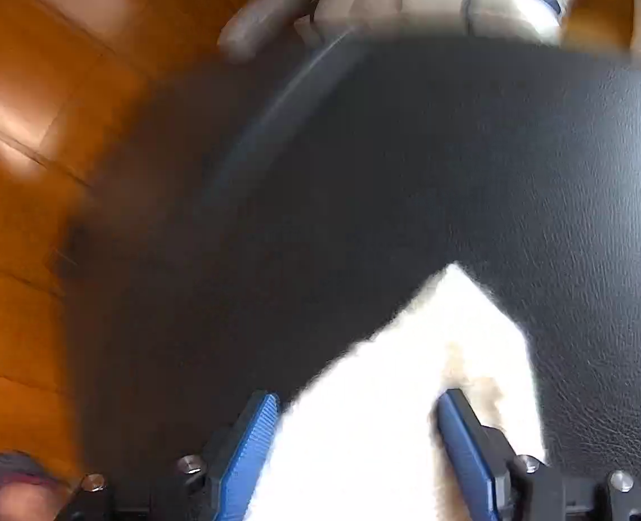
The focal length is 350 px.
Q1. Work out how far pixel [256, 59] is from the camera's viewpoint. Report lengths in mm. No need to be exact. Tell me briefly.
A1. Pixel [256, 59] sits 340 millimeters from the camera.

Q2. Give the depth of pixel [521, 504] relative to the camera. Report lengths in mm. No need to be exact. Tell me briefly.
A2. From where the picture was taken, pixel [521, 504] is about 51 millimeters away.

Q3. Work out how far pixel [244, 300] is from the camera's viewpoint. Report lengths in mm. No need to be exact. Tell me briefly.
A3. Seen from the camera, pixel [244, 300] lies at a depth of 174 millimeters.

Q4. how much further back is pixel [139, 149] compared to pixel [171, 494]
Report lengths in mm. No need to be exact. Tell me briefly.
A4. From the viewpoint, pixel [139, 149] is farther than pixel [171, 494] by approximately 384 millimeters.

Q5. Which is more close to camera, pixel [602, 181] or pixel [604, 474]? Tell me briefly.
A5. Depth-wise, of pixel [602, 181] and pixel [604, 474], the nearer is pixel [604, 474].

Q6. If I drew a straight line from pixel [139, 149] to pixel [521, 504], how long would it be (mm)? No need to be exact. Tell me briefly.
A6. In the real scene, pixel [139, 149] and pixel [521, 504] are separated by 544 millimeters, point to point.

